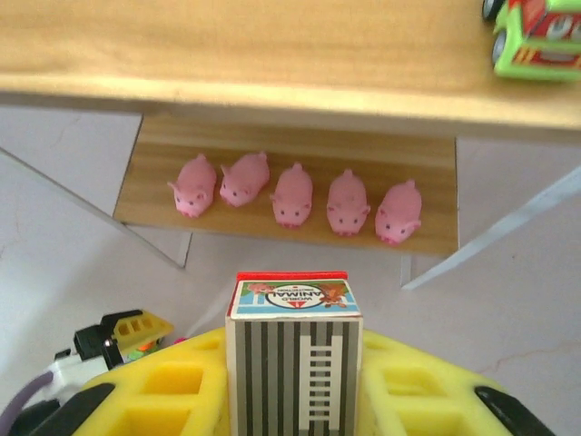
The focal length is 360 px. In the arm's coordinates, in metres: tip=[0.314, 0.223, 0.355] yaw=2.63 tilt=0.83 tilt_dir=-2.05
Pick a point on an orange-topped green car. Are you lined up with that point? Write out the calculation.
Orange-topped green car: pixel (537, 43)
Where the gripper would land if lowered straight down: (293, 345)
Error right in the picture ≈ 0.079 m
Error up in the picture ≈ 0.092 m
Picture right, in the arm's axes = (cos(yaw), sin(yaw)) = (cos(2.63), sin(2.63)) = (-0.872, 0.490)
Picture up, in the arm's axes = (-sin(yaw), cos(yaw)) = (-0.490, -0.872)
Move = error right × picture right + error up × picture up = 0.079 × (-0.872, 0.490) + 0.092 × (-0.490, -0.872) = (-0.114, -0.042) m
Target = tip + move = (0.314, 0.223) + (-0.114, -0.042) = (0.200, 0.181) m
Distance to move = √((-0.114)² + (-0.042)²) = 0.121 m
Lined up (within 0.02 m)? 0.121 ≥ 0.02, so no
